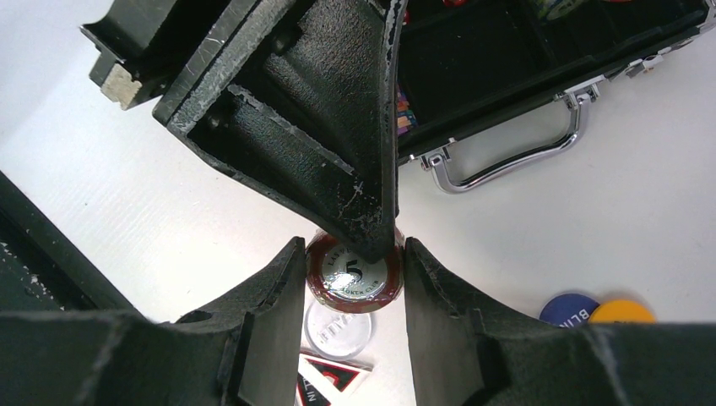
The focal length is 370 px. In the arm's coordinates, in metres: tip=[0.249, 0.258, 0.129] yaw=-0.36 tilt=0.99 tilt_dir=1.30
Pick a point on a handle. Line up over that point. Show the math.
Handle: pixel (580, 97)
Spot straight below the gripper: (357, 244)
Offset right in the picture ~ 0.133 m
Offset up in the picture ~ 0.094 m
Picture right, in the arm's axes = (cos(yaw), sin(yaw)) = (cos(-0.36), sin(-0.36)) = (0.936, -0.352)
Picture up, in the arm's axes = (-sin(yaw), cos(yaw)) = (0.352, 0.936)
Move = offset right * picture right + offset up * picture up = 0.133 * (0.936, -0.352) + 0.094 * (0.352, 0.936) = (0.158, 0.041) m
Target = tip + move = (0.249, 0.258) + (0.158, 0.041) = (0.407, 0.299) m
Length of the move = sqrt(0.158**2 + 0.041**2) = 0.163 m
Lined up already (within 0.02 m)? 0.163 >= 0.02, so no
